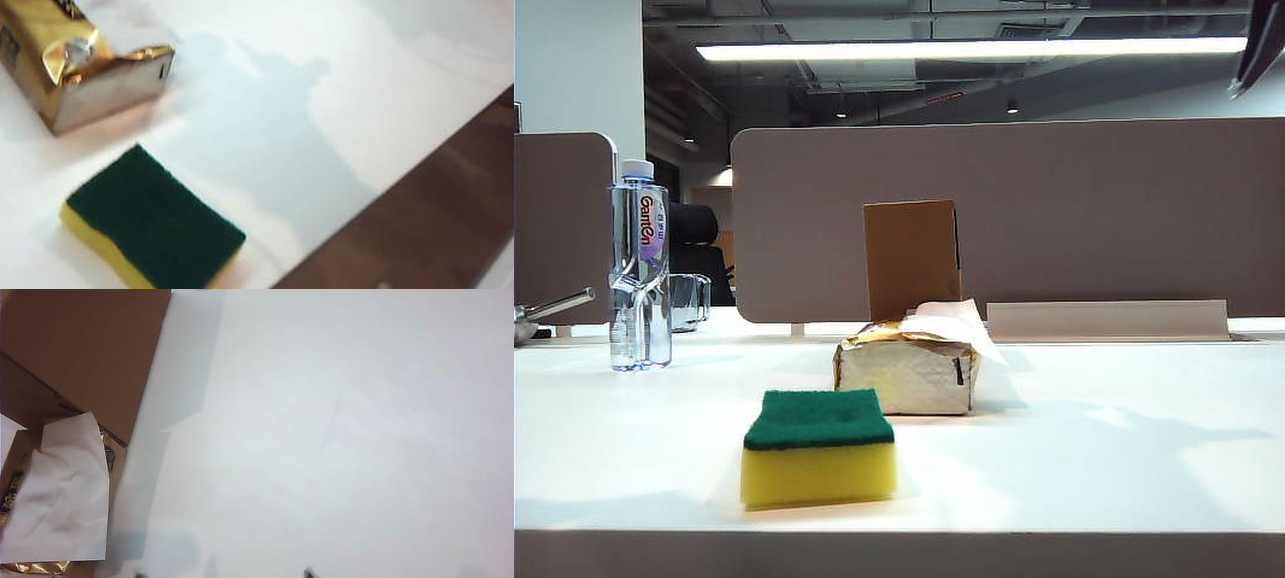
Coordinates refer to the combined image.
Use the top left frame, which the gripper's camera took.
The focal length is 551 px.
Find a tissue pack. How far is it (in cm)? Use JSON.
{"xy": [66, 42], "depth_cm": 39.2}
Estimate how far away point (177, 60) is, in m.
0.502
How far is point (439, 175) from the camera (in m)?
1.654
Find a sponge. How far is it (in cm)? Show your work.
Location: (154, 231)
Endpoints: (89, 179), (210, 282)
Apparent span = sqrt((210 - 89)^2 + (282 - 179)^2) = 159 px
Real span ≈ 10.1 cm
Distance from the camera = focal length * real span / apparent span = 551 * 10.1 / 159 = 35.0 cm
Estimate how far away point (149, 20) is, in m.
0.455
